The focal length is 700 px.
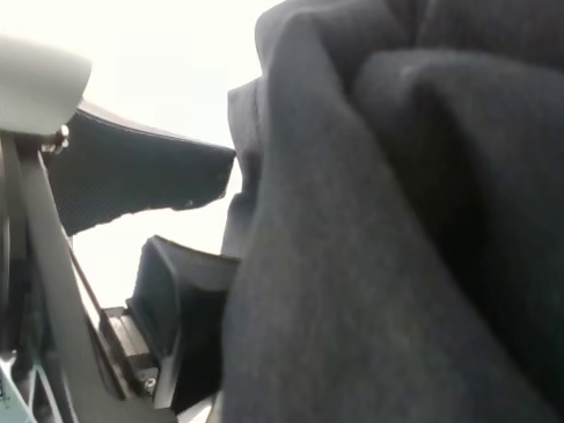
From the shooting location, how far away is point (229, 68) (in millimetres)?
291

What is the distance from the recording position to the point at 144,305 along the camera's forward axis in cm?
17.1

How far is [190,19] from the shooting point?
0.32m

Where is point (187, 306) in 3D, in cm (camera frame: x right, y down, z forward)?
(-2.1, 2.1, 15.6)

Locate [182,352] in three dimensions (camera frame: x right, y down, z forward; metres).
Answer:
(-0.022, 0.032, 0.155)

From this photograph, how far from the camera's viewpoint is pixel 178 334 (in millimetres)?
155

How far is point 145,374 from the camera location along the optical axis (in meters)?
0.16

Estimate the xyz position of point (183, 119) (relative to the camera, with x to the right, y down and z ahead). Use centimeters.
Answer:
(-4.8, -4.4, 34.0)

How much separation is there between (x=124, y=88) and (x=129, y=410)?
12.04 inches

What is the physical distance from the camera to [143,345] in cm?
16.4

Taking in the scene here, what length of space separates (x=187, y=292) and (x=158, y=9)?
0.783 feet

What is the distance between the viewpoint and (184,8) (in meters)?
0.33

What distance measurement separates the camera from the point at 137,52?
1.297 feet

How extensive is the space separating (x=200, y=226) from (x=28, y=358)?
0.17 meters

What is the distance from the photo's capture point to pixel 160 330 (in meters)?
0.16
